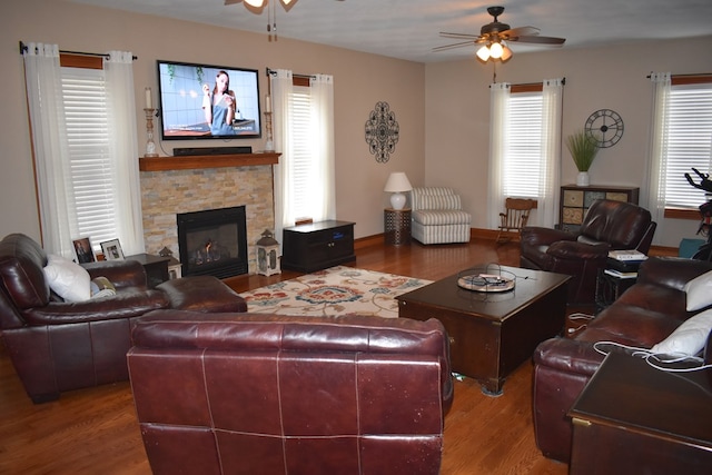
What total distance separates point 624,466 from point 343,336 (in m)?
1.01

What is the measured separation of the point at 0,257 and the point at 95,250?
6.72 feet

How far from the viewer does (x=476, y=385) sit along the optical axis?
3730mm

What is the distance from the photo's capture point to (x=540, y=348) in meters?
2.64

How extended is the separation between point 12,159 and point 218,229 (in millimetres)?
2185

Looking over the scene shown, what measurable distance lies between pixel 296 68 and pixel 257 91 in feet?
2.51

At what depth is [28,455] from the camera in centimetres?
294

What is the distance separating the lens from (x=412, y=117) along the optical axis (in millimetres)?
9266

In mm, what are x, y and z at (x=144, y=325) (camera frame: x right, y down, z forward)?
(-830, 344, 2225)

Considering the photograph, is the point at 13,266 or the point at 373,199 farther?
the point at 373,199

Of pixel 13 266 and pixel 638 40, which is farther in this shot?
pixel 638 40

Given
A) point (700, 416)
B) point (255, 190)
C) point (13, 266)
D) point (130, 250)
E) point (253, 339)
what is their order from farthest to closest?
point (255, 190) > point (130, 250) > point (13, 266) > point (253, 339) > point (700, 416)

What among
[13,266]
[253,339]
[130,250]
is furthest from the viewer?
[130,250]

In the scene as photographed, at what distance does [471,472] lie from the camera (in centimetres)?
275

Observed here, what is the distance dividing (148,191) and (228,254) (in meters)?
1.23

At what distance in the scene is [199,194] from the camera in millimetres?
6184

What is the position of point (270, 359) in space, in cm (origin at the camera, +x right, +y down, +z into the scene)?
(-32, 46, 211)

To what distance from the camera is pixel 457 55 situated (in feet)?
27.8

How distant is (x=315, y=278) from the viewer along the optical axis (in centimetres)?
658

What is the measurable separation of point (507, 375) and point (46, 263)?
319cm

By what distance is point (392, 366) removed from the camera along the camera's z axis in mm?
2055

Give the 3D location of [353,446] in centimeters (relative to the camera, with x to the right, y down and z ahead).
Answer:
(-1, 80, 218)
